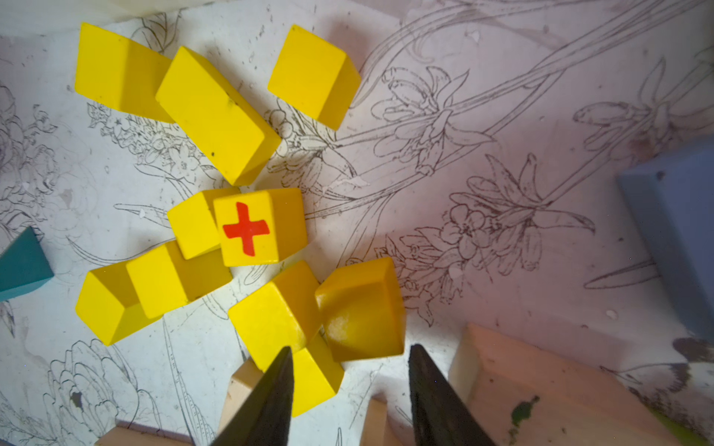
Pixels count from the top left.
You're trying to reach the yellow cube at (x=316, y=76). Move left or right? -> left
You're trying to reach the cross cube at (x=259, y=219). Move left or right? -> left
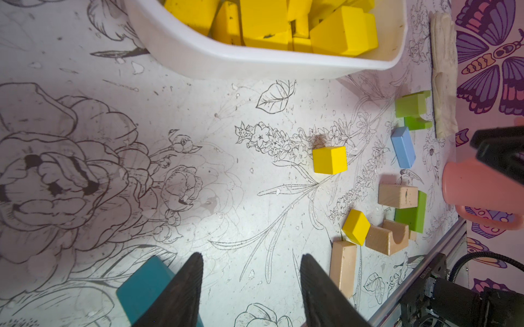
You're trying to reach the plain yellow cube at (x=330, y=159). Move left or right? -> right
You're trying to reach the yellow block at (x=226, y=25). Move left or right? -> left
